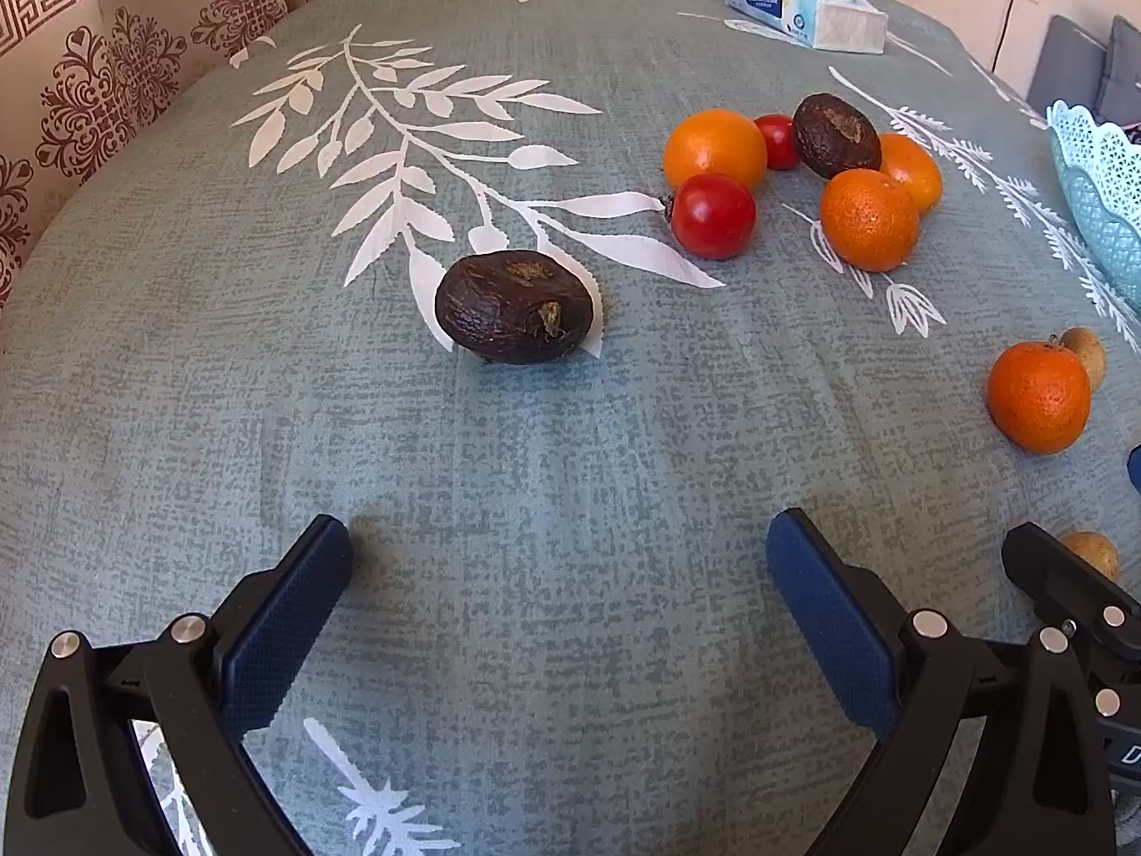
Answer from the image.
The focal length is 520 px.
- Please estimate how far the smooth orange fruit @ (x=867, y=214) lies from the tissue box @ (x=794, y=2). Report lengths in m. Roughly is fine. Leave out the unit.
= 0.28
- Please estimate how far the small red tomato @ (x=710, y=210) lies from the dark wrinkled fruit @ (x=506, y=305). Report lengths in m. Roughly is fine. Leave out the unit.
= 0.08
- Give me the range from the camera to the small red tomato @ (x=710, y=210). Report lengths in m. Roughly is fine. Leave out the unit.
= 0.15
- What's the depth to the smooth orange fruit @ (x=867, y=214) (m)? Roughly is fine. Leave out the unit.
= 0.15
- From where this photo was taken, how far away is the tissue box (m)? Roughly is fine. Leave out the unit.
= 0.29
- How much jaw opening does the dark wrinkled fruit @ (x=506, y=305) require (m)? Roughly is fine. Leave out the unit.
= 0.04
